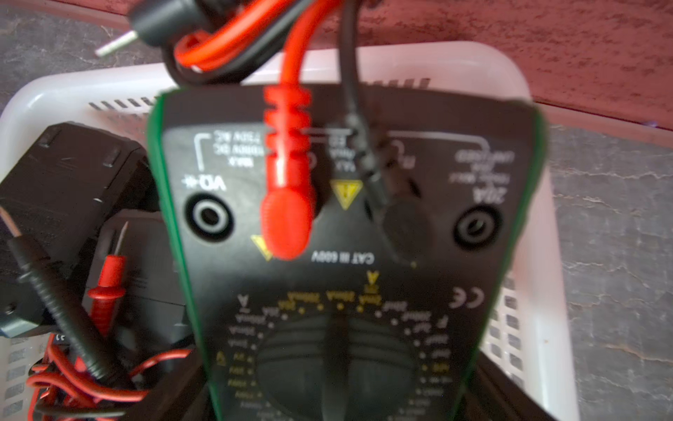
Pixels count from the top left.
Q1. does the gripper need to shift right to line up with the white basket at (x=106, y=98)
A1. no

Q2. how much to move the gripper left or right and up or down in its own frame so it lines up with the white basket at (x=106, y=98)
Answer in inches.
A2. 6.5 in left, then 3.0 in up

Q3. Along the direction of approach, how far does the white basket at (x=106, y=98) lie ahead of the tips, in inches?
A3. 4.7 in

